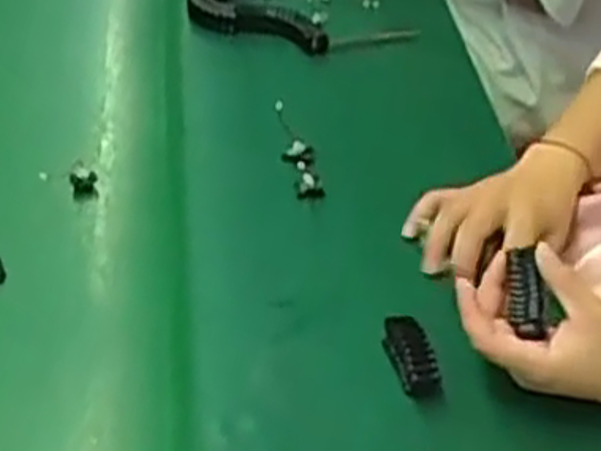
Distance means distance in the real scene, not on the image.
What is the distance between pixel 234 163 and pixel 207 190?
36 millimetres

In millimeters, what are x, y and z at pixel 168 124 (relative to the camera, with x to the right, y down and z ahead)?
(-125, -95, 1015)

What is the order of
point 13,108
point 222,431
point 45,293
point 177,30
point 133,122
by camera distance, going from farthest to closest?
point 177,30, point 133,122, point 13,108, point 45,293, point 222,431

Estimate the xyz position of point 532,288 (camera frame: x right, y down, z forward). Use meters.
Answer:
(0.156, 0.043, 0.745)

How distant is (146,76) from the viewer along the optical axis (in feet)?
3.469

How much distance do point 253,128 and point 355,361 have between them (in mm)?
273

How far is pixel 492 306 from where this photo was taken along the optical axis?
2.446ft

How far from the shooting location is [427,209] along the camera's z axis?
864mm

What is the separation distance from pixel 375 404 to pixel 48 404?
0.721 feet

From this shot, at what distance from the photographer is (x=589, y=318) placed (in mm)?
747

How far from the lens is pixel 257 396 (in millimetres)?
730

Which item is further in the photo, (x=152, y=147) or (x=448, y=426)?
(x=152, y=147)

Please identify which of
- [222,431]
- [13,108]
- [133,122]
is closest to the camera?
[222,431]

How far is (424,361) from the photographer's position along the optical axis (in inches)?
29.90

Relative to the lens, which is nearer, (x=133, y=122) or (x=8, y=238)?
(x=8, y=238)

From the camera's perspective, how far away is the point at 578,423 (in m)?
0.746

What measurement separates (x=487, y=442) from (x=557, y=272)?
12.2 centimetres

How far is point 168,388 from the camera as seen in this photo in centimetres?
72.0

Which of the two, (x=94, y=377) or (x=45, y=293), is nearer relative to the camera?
(x=94, y=377)

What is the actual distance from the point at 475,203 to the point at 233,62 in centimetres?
34.7

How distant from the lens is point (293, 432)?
0.721m

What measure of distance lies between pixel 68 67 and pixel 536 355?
49.6 centimetres

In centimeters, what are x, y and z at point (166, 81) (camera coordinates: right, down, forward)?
(-13.1, -14.1, 105.1)
